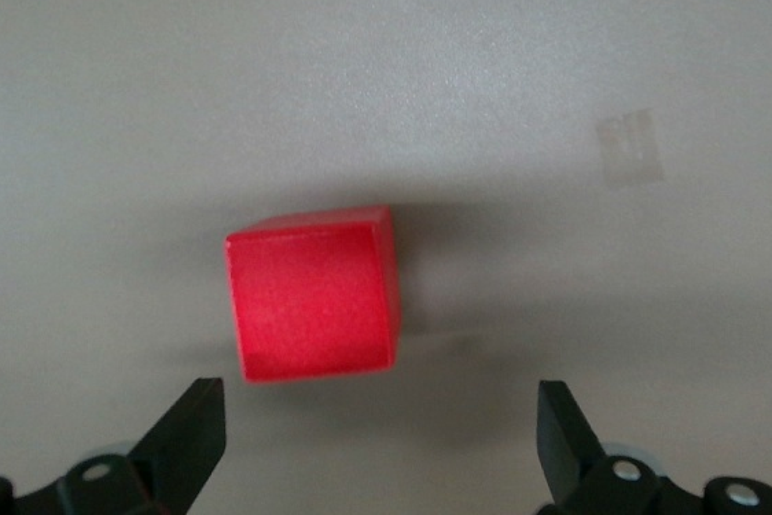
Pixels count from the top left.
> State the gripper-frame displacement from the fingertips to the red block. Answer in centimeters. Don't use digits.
left by two centimetres, up by four centimetres, back by one centimetre
